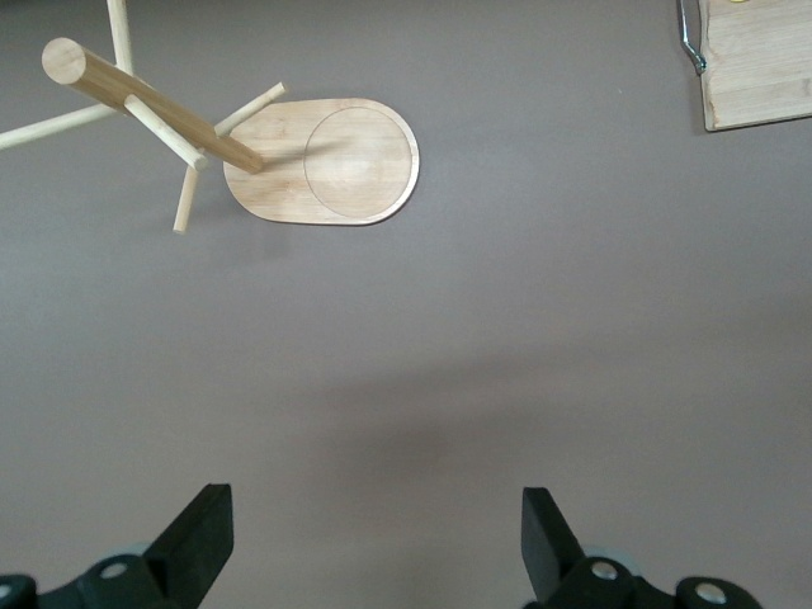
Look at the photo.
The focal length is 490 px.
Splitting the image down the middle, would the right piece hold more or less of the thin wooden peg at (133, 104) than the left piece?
less

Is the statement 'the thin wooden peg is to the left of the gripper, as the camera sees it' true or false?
true

